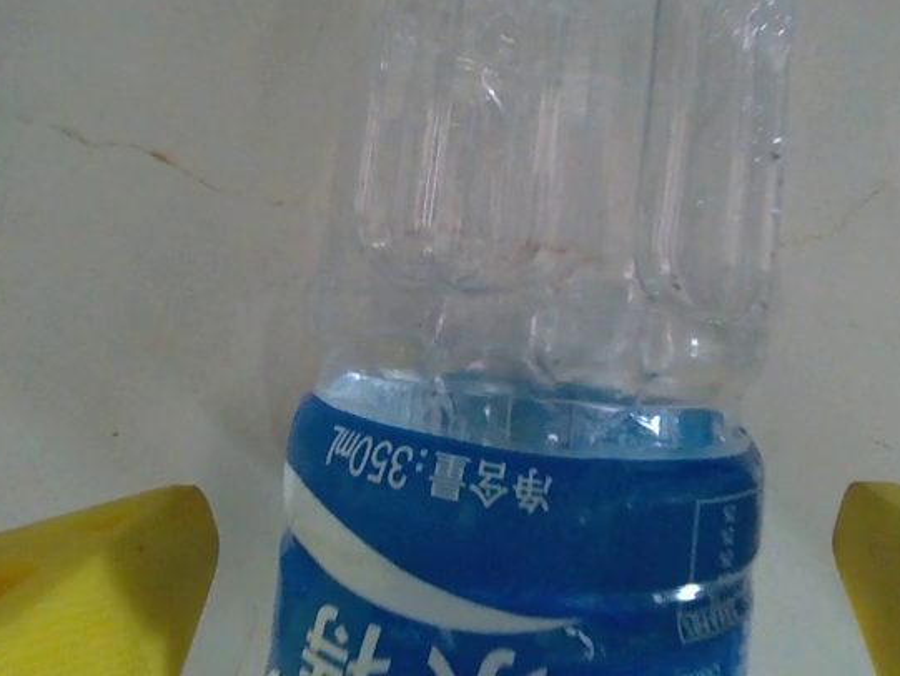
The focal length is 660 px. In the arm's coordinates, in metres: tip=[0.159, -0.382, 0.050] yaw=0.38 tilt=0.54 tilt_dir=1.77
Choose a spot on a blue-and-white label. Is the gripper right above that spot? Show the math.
Blue-and-white label: at (440, 558)
Spot straight below the gripper: (524, 519)
Error right in the image ≈ -0.011 m
Error up in the image ≈ 0.005 m, ignoring height (the point only appears below the landing spot because of the viewpoint)
Image right, in the arm's axes = (cos(yaw), sin(yaw)) = (cos(0.38), sin(0.38)) = (0.929, 0.371)
Image up, in the arm's axes = (-sin(yaw), cos(yaw)) = (-0.371, 0.929)
Move = error right × image right + error up × image up = -0.011 × (0.929, 0.371) + 0.005 × (-0.371, 0.929) = (-0.012, 0.001) m
Target = tip + move = (0.159, -0.382) + (-0.012, 0.001) = (0.147, -0.381) m
Length of the move = √((-0.012)² + 0.001²) = 0.012 m
Lined up (within 0.02 m)? 0.012 < 0.02, so yes
